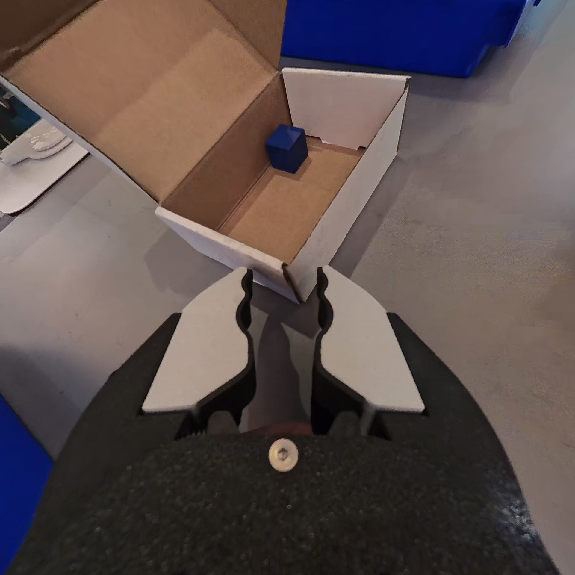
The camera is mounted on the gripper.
**What is the distance between the camera and the white mailer box @ x=339, y=224?**
6.2 inches

**Which object, the spot at x=528, y=463 or the blue cube @ x=287, y=150, has more distance to the camera?**
the blue cube @ x=287, y=150

**Which is nearer to us in this shot, the blue bin @ x=404, y=34 or the spot at x=166, y=512?**
the spot at x=166, y=512

